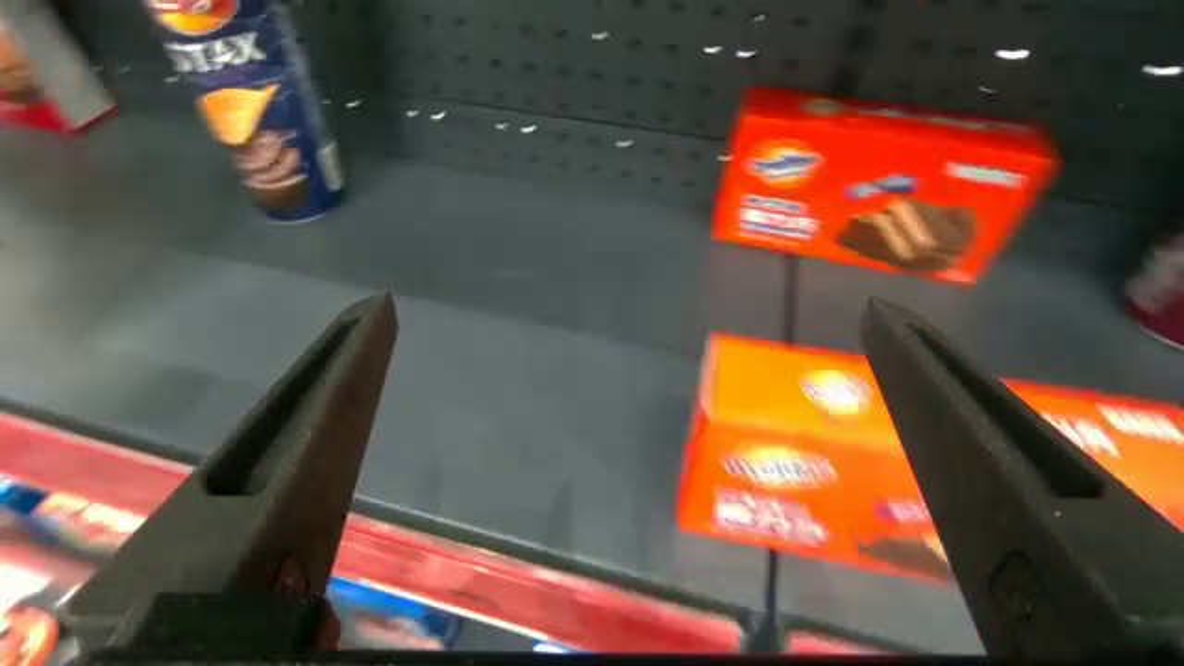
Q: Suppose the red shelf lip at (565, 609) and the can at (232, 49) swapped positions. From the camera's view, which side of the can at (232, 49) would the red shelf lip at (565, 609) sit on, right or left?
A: left
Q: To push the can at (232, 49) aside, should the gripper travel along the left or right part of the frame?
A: left
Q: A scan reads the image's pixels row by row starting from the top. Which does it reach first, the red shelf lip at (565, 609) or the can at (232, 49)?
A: the can
